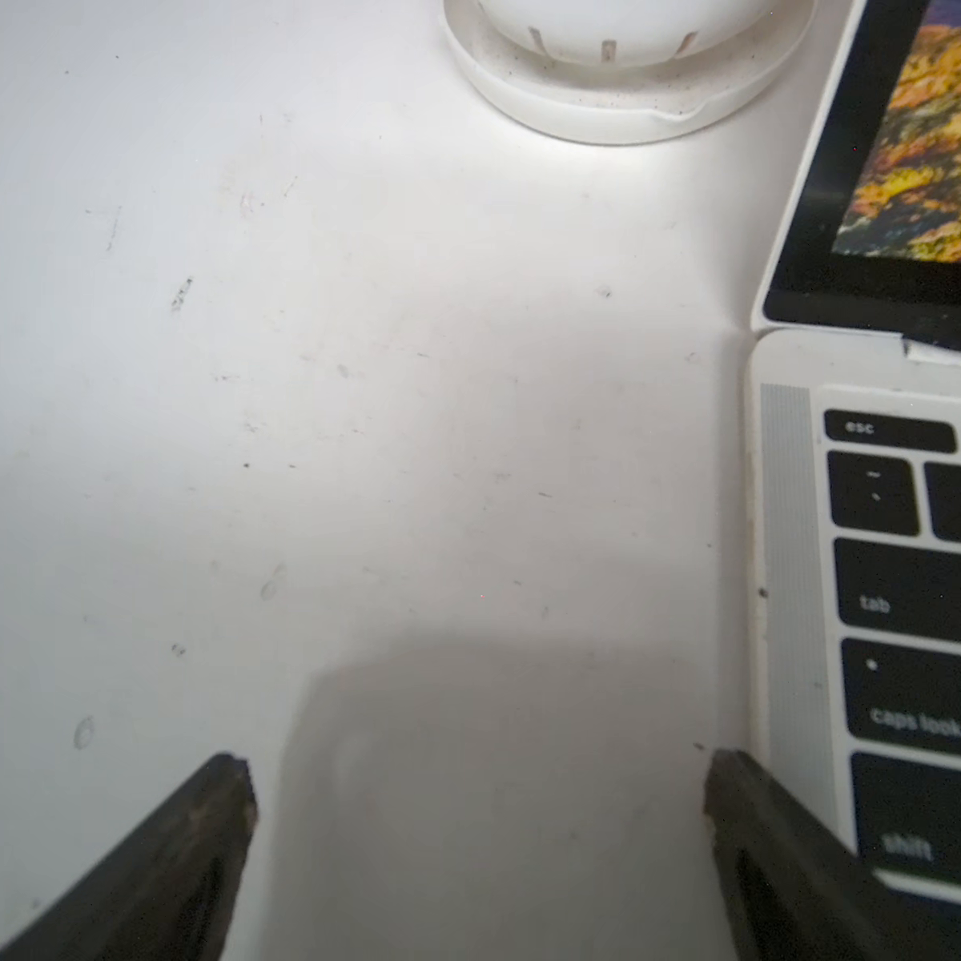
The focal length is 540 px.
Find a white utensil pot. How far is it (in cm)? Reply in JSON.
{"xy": [621, 74], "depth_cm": 15.3}
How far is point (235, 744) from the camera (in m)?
0.11
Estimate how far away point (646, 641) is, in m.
0.11
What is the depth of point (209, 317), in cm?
14.6
